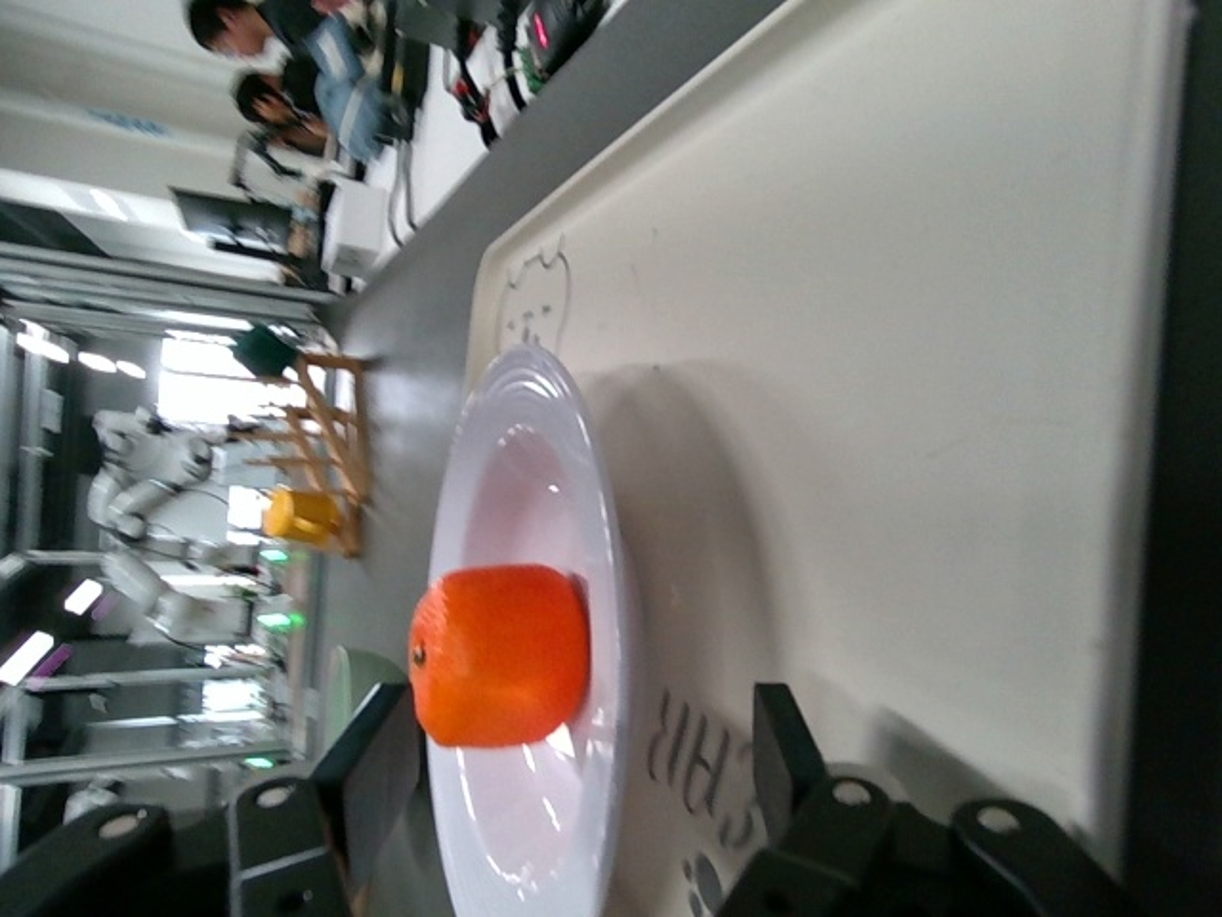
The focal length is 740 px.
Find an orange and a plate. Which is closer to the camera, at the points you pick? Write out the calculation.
Orange: pixel (499, 640), depth ~ 25.1 cm
Plate: pixel (527, 812), depth ~ 28.7 cm
Depths: 25.1 < 28.7
Answer: orange
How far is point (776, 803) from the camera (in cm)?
12.6
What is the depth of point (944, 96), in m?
0.14
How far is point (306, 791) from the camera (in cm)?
11.3
